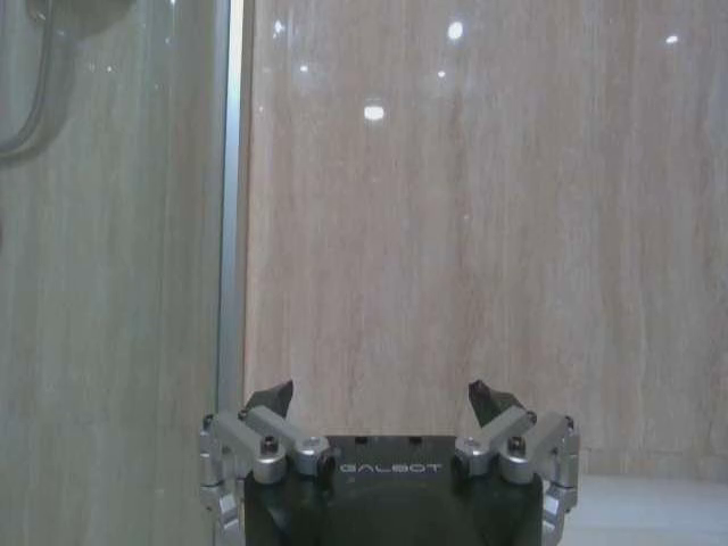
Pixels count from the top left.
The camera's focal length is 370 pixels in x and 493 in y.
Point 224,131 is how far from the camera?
The camera is 0.559 m from point 224,131.

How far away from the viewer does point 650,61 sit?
The camera is 0.606 m from point 650,61.

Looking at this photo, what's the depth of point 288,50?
It's about 0.603 m away.

